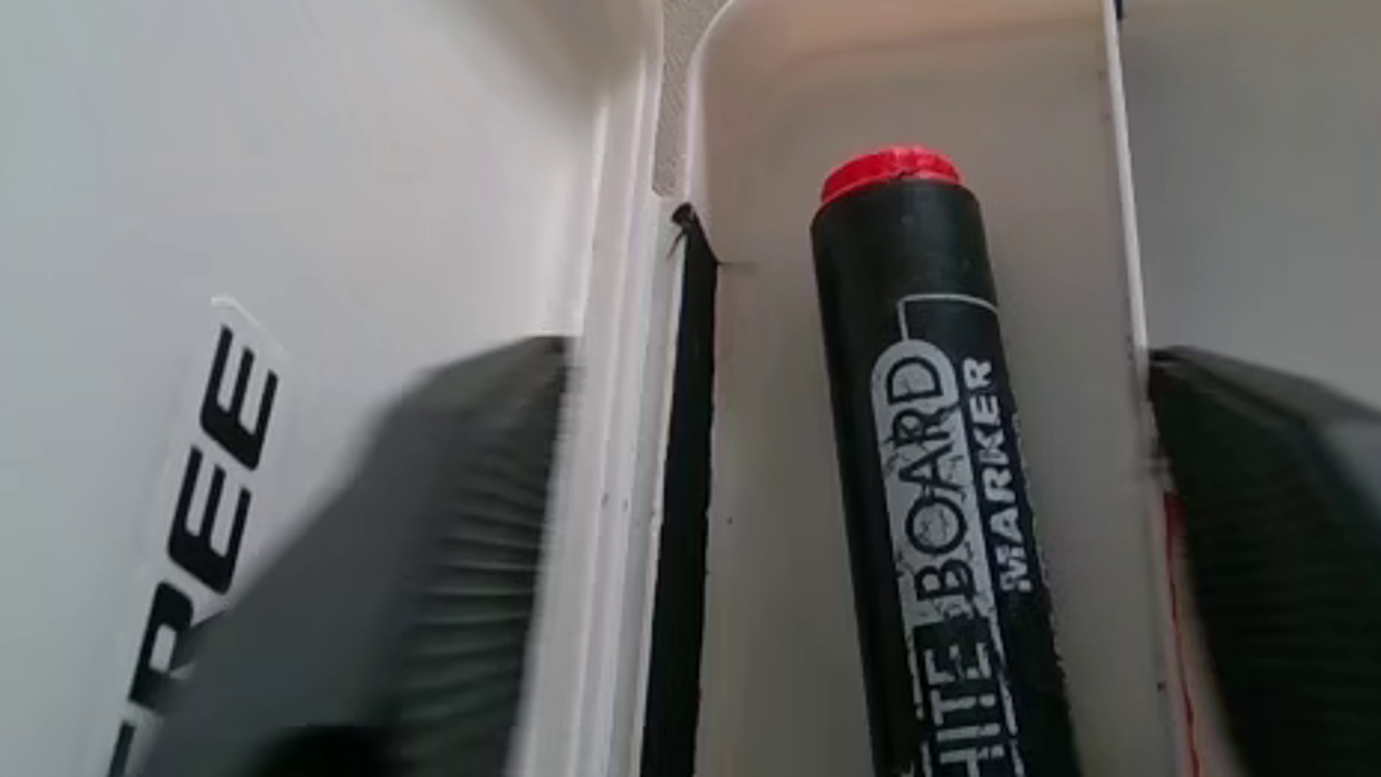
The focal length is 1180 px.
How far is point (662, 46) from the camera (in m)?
0.156
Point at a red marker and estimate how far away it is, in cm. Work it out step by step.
Location: (953, 480)
Endpoints: (854, 604), (1042, 573)
Apparent size = √((1042 - 854)² + (604 - 573)²) = 191 px
Actual size ≈ 1.8 cm
Depth = focal length × actual size / apparent size = 1180 × 1.8 / 191 = 11.1 cm
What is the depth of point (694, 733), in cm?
11.9
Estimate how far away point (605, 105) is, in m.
0.147
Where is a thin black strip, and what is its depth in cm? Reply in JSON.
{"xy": [680, 570], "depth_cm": 12.3}
